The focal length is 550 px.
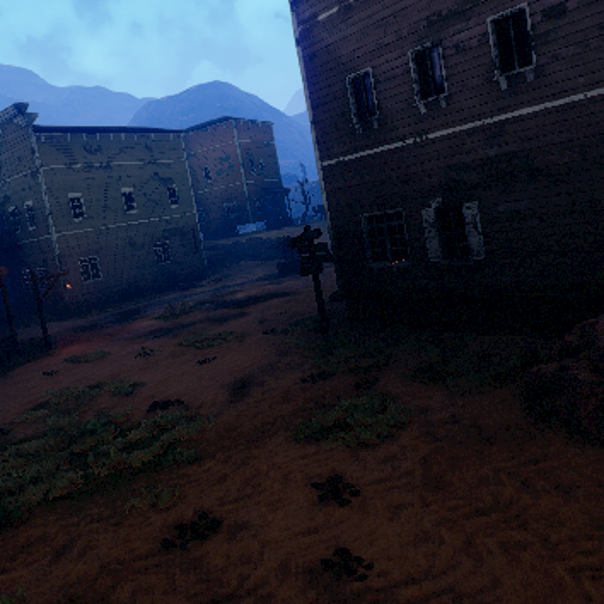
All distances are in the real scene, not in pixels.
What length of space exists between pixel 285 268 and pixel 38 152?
1626 cm

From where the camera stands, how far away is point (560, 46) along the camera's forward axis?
11381mm

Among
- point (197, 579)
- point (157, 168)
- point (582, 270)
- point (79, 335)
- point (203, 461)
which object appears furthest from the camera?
point (157, 168)

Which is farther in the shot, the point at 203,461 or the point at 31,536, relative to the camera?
the point at 203,461

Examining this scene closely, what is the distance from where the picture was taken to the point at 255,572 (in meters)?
6.12

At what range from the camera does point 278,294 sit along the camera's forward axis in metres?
26.3

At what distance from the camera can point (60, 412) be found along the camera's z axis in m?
12.9

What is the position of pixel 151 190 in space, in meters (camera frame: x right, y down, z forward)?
(-10.61, -7.84, 36.54)

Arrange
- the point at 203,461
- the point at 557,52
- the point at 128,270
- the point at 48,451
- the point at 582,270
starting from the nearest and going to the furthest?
the point at 203,461, the point at 48,451, the point at 557,52, the point at 582,270, the point at 128,270

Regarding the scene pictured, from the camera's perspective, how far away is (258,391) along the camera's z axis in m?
12.3

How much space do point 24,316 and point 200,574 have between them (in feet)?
104

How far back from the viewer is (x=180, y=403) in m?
12.4

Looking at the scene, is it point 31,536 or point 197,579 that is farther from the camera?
point 31,536

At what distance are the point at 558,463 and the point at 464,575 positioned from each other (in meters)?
2.54

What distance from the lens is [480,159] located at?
1309cm

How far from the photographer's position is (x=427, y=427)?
361 inches

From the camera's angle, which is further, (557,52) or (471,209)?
(471,209)

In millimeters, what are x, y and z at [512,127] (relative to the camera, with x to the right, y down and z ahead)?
(4563, -3904, 12421)

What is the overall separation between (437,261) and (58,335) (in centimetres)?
1898

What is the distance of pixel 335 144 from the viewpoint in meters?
15.8

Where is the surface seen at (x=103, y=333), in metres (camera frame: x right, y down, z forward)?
(-9.05, 1.38, 23.92)

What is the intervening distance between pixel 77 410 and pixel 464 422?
9119 mm

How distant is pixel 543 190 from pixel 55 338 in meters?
21.2
